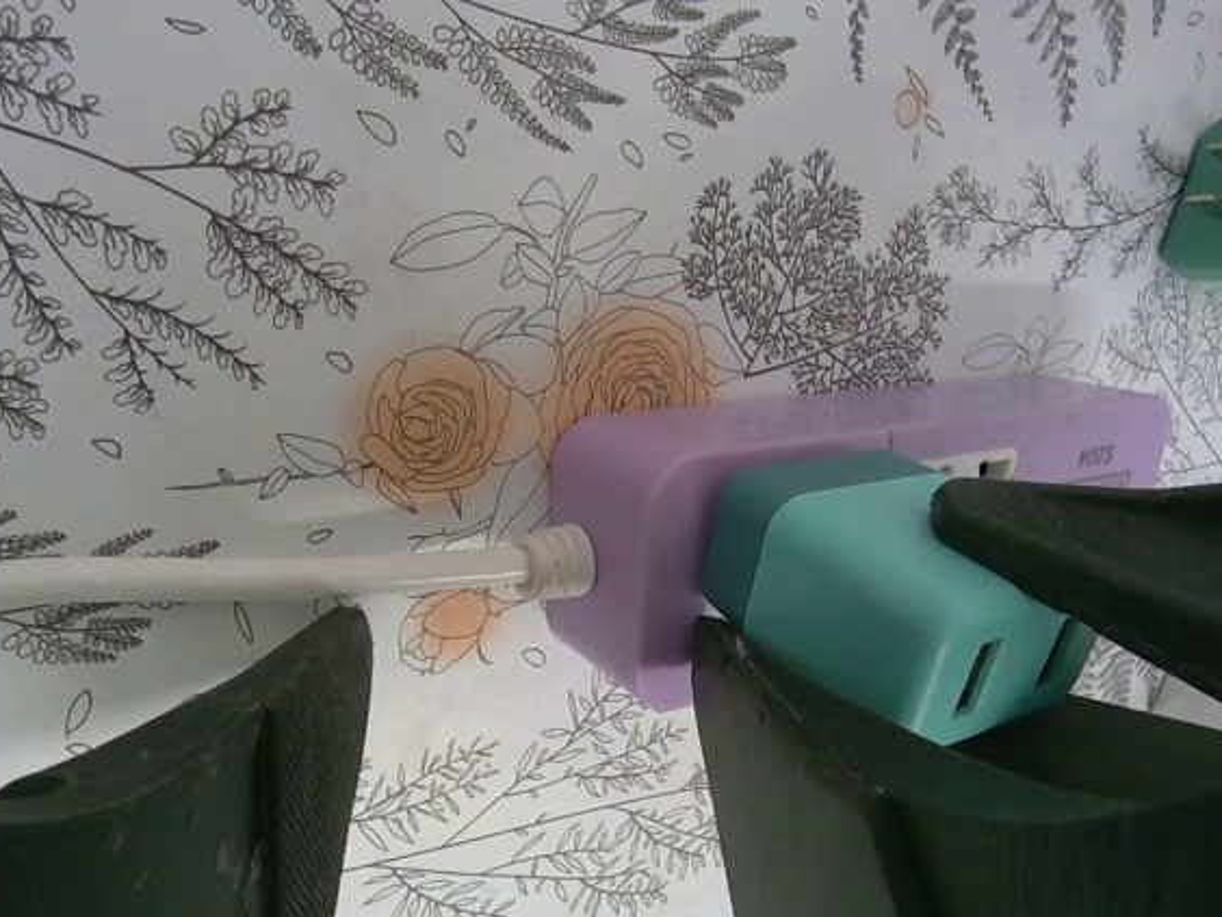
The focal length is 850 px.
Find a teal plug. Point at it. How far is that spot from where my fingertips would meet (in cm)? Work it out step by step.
Where the fingertips would meet: pixel (527, 629), depth: about 14.9 cm
Teal plug: pixel (828, 564), depth: about 11.9 cm
Ahead = object depth - fingertip depth = 11.9 - 14.9 = -3.0 cm
Right of the fingertips: about 4.2 cm
Down from the fingertips: about -1.3 cm
Total distance = sqrt(ahead^2 + right^2 + down^2) = sqrt((-3.0)^2 + 4.2^2 + (-1.3)^2) = 5.3 cm
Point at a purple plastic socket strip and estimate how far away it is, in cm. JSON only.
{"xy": [638, 475], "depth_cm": 14.2}
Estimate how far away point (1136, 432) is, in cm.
20.3
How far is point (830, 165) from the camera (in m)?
0.176
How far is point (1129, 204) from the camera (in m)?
0.227
